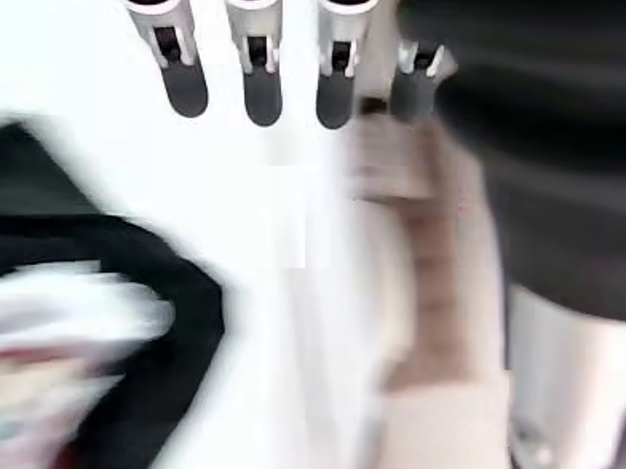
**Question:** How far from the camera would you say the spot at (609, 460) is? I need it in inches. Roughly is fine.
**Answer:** 6 in

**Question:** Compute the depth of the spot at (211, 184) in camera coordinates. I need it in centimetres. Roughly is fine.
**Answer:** 64 cm

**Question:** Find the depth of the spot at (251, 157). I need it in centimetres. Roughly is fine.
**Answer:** 77 cm

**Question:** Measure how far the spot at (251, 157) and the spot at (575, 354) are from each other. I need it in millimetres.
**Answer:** 679 mm

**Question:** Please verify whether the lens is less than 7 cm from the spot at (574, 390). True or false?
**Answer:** false

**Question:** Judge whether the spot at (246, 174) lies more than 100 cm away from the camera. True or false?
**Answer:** false

